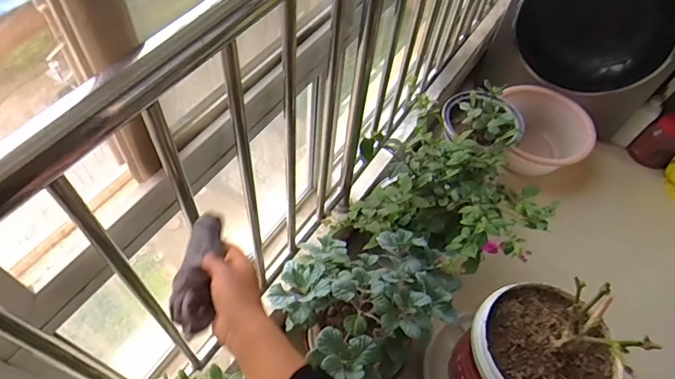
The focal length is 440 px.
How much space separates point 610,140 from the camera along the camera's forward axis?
174.3 centimetres

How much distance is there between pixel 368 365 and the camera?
0.915m

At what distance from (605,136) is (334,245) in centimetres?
123.3

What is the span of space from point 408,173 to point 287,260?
0.404 meters

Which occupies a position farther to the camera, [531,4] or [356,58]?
[531,4]

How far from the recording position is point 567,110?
1689 mm

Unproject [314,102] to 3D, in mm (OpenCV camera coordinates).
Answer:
(-55, -205, 1049)

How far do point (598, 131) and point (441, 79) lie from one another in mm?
609

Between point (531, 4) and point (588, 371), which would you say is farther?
point (531, 4)

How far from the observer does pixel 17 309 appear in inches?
18.68

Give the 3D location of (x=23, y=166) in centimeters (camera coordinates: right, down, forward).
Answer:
(-27.1, -2.0, 36.6)

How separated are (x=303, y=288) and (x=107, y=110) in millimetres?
698

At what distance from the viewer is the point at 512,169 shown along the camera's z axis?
1.777 meters

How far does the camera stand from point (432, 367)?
1.234 m

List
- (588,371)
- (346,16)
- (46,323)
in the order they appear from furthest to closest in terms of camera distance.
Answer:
(588,371) → (346,16) → (46,323)

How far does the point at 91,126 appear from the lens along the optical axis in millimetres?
400

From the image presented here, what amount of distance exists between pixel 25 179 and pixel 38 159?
0.066ft

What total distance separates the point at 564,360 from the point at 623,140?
1108 mm

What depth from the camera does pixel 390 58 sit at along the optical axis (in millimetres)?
1076

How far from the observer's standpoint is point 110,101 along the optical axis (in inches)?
15.89

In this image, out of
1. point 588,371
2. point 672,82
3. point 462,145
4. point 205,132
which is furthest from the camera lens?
point 672,82

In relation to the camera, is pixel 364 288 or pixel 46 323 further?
pixel 364 288

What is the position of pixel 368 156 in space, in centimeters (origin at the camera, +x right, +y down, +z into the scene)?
(8.7, -9.4, 127.4)
